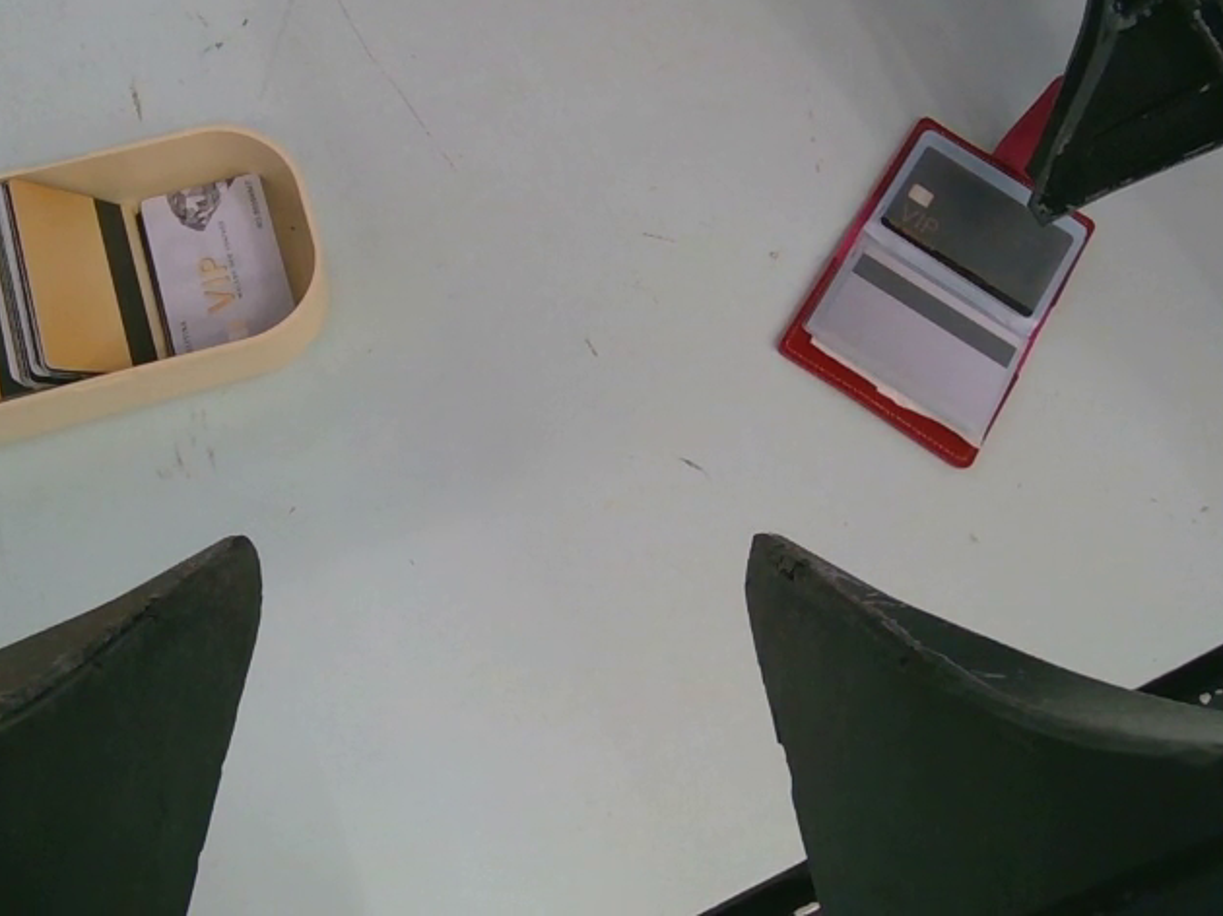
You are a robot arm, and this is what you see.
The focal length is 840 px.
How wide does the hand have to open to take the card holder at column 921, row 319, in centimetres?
The card holder at column 921, row 319: about 10.2 cm.
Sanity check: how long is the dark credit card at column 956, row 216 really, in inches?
around 3.4 in
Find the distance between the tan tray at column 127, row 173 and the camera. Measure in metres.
Somewhere near 0.358 m.
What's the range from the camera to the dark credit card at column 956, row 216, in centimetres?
I'd say 40.4 cm.
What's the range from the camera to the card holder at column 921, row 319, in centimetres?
Around 39.0 cm.
